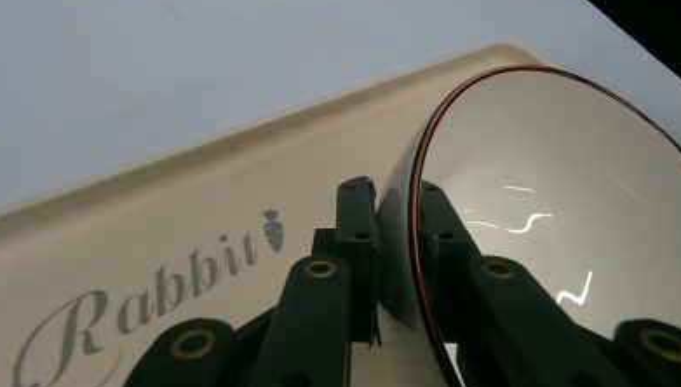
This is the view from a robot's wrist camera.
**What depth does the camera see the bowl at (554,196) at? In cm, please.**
Around 12.8 cm.

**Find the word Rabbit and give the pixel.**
(136,307)

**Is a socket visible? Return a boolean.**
False

